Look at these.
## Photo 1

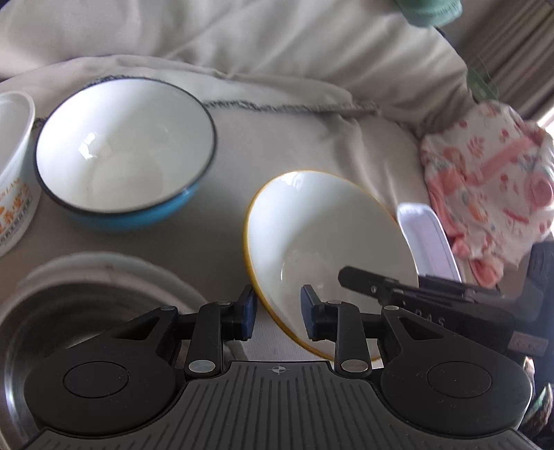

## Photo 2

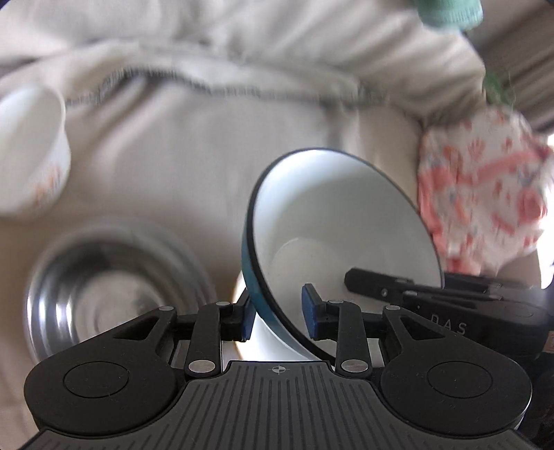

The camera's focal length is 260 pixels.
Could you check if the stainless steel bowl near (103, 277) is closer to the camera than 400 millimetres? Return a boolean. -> true
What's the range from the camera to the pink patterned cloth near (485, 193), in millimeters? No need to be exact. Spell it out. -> four hundred seventy-four millimetres
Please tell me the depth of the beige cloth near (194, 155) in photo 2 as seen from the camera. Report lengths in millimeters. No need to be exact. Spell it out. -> two hundred ninety-four millimetres
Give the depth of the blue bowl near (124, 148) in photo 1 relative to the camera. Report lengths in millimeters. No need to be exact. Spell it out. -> two hundred fourteen millimetres
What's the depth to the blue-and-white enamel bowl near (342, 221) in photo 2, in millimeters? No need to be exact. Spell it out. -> one hundred sixty-nine millimetres
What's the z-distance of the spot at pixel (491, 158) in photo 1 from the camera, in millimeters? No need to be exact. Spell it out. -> four hundred forty-three millimetres
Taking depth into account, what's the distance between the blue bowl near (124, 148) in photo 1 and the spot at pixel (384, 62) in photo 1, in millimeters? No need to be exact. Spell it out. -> four hundred ninety-three millimetres
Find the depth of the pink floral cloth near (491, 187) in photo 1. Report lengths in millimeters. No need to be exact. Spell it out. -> four hundred fifty-one millimetres
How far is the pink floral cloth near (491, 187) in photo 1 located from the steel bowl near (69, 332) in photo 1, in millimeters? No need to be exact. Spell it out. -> seven hundred forty-three millimetres
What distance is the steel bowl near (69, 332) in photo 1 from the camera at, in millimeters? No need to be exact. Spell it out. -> one hundred twenty-six millimetres
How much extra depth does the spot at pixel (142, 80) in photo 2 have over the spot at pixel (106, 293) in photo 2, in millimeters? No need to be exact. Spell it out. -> seventy-five millimetres
